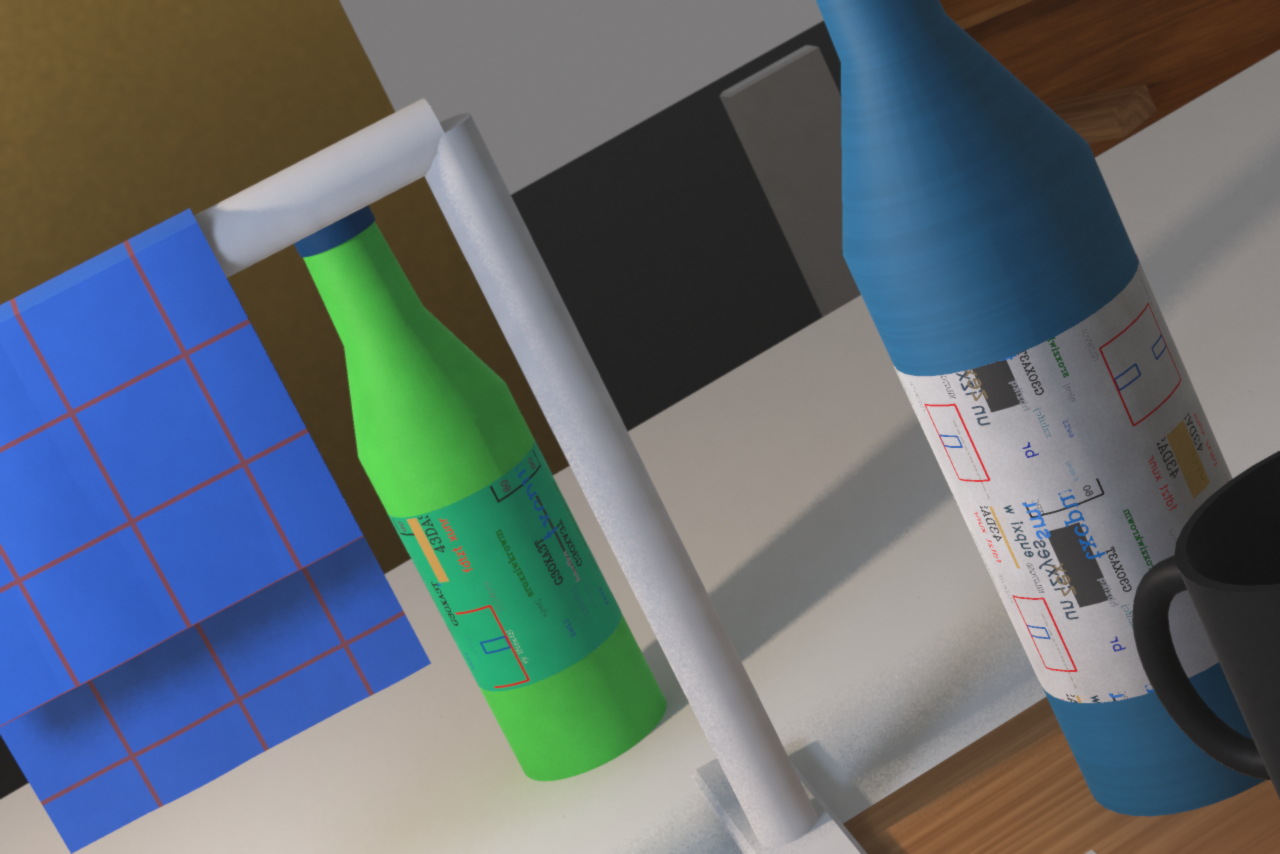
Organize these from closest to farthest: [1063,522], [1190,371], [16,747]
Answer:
[1063,522]
[16,747]
[1190,371]

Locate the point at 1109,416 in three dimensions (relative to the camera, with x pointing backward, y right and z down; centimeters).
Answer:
(-82.7, 13.1, -0.3)

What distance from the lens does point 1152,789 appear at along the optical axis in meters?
0.87

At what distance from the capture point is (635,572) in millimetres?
907

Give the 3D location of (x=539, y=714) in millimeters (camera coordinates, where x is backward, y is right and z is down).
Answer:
(-1088, -37, 105)

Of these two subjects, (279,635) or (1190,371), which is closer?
(279,635)

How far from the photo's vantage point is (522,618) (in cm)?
107.5

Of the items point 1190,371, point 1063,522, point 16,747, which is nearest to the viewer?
point 1063,522

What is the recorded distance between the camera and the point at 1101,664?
2.801ft

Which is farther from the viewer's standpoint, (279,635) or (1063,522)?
(279,635)

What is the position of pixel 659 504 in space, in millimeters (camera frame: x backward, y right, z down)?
(-906, 6, 24)

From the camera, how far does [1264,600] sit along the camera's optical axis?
0.73 meters

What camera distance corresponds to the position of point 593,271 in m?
4.61

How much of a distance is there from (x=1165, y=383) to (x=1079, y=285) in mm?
42

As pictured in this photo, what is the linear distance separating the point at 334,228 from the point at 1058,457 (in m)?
0.32

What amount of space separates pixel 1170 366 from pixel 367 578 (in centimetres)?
25.2

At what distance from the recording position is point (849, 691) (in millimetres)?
1054

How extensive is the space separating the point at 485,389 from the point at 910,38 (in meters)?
0.30

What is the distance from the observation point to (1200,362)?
1.19 metres

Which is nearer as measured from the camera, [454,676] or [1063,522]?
[1063,522]

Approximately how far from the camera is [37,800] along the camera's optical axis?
1.34m

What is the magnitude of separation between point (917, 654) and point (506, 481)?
0.521ft

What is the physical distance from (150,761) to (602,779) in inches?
8.65
